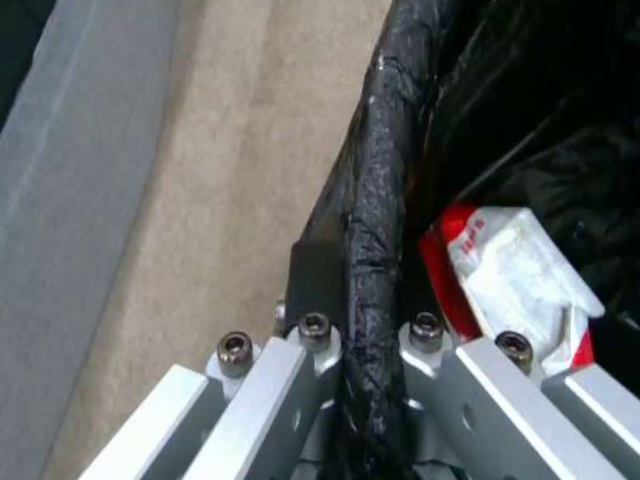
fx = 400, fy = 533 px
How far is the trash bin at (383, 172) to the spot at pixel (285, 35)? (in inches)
21.9 in
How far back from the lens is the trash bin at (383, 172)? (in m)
0.104 m
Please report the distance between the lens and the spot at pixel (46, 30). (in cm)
40.4 cm
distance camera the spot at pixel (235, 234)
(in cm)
50.7 cm
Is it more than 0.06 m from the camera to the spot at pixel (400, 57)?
Yes
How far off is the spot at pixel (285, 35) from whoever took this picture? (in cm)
60.8 cm
